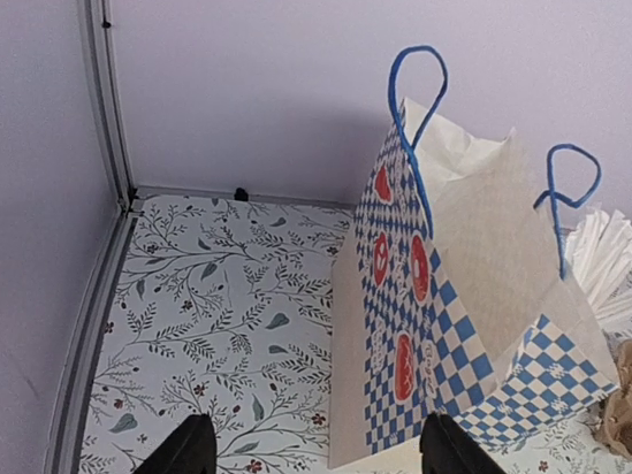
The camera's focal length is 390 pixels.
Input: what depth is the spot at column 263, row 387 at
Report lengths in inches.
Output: roughly 16.8in
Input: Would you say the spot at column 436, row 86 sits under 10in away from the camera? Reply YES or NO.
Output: NO
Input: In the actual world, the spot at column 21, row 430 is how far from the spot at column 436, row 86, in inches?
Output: roughly 26.2in
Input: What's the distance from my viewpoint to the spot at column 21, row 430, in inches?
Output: roughly 11.9in
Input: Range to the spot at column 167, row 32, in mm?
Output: roughly 422mm
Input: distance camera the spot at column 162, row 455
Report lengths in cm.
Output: roughly 7.0cm
